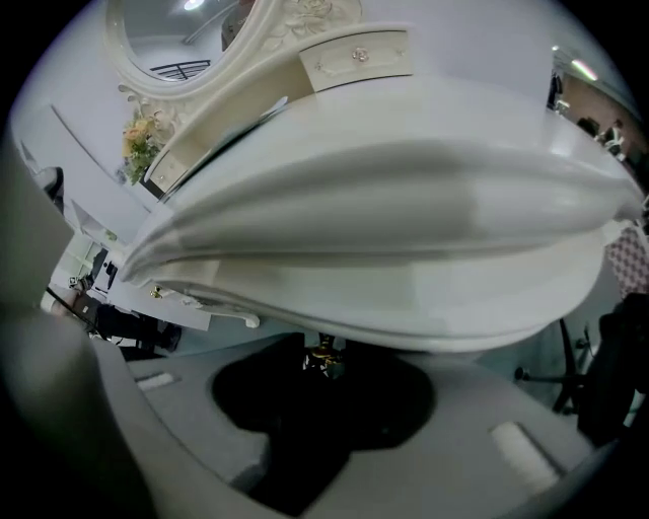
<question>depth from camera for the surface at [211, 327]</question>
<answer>approx. 38.0 inches</answer>
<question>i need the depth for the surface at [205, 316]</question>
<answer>approx. 38.1 inches</answer>
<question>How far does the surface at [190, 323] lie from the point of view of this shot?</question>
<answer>approx. 33.3 inches</answer>
